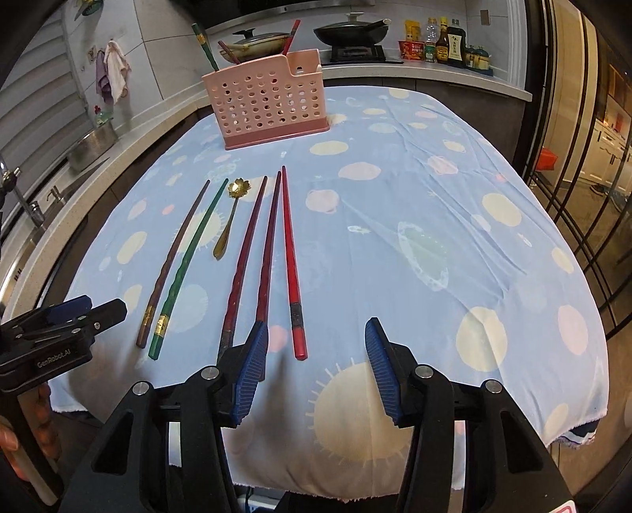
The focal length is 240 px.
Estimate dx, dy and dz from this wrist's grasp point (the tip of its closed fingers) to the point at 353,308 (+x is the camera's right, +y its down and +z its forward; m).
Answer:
(0.024, -0.007, 0.036)

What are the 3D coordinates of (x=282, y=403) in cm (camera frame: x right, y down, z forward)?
(-2.1, 8.4, 13.0)

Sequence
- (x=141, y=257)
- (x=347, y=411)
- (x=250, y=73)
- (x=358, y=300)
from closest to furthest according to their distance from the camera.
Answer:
(x=347, y=411), (x=358, y=300), (x=141, y=257), (x=250, y=73)

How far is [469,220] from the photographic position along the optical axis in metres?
0.201

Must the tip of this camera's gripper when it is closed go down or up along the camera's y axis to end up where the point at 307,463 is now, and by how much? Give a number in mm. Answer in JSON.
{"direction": "down", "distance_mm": 76}

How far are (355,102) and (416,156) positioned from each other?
290mm

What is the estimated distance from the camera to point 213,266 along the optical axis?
0.207 m

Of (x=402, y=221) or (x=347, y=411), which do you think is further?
(x=402, y=221)

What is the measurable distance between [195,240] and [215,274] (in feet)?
0.203

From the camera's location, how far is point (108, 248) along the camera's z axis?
0.857 feet

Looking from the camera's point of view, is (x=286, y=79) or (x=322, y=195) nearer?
(x=322, y=195)

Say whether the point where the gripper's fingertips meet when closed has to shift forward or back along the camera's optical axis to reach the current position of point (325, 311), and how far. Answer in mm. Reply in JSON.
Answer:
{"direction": "forward", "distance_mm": 37}

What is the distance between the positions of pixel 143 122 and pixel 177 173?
2.471 feet

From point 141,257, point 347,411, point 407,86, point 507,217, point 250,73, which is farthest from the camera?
point 407,86

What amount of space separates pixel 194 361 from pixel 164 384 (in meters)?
0.034

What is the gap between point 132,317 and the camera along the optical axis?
18.3cm

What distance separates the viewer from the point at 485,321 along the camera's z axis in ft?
0.461

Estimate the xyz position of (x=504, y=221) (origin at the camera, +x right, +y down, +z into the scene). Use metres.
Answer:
(0.193, -0.046, 0.196)

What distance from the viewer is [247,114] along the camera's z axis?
0.327m

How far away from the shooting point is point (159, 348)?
0.160m

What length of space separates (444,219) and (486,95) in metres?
0.867

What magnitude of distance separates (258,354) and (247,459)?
0.256ft

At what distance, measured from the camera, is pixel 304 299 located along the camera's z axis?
174mm

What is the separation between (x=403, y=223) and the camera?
0.680 feet

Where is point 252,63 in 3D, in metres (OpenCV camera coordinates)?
(-0.094, -0.294, 0.256)

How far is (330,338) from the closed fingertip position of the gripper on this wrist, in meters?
0.028

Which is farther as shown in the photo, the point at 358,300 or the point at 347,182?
the point at 347,182
